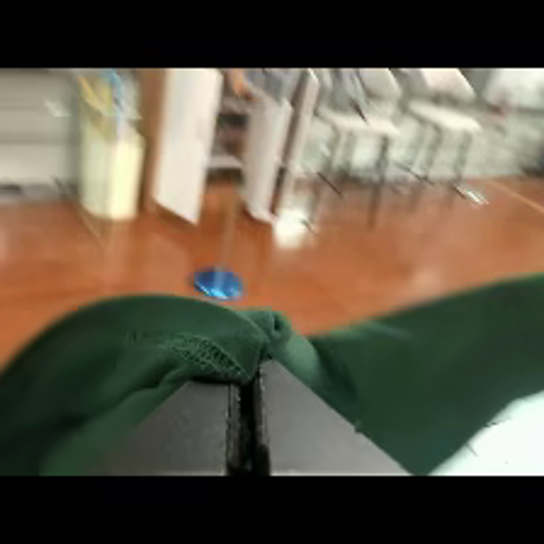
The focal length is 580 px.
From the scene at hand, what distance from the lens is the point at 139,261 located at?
288.0 cm

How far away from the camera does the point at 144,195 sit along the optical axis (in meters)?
3.191

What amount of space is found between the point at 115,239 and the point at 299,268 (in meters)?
1.001

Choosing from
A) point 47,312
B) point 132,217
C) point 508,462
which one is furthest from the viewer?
point 132,217

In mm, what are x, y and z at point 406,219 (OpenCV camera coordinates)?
(1079, -433, 4103)

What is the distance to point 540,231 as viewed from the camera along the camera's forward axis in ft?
14.855

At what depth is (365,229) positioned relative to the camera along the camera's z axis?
12.548ft

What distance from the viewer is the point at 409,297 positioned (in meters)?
3.239

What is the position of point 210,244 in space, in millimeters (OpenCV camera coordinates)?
(-236, -203, 3184)

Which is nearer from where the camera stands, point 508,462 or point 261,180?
point 508,462

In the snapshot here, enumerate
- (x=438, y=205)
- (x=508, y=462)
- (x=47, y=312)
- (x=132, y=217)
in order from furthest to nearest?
(x=438, y=205) > (x=132, y=217) > (x=47, y=312) > (x=508, y=462)

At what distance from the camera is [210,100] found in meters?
2.752

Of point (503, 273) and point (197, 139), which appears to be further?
point (503, 273)

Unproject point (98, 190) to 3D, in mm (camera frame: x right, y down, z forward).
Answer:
(-806, -473, 3036)

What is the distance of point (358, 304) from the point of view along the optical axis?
3057 mm

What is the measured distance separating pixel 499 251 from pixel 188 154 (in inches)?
92.47

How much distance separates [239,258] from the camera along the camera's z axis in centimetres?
314.4

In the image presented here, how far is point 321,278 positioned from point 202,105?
1.106 metres

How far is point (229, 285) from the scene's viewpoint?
2907 millimetres

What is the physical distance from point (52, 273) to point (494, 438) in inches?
81.60

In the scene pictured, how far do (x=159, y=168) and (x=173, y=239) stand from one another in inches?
14.86

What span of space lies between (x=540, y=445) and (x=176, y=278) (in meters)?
1.989
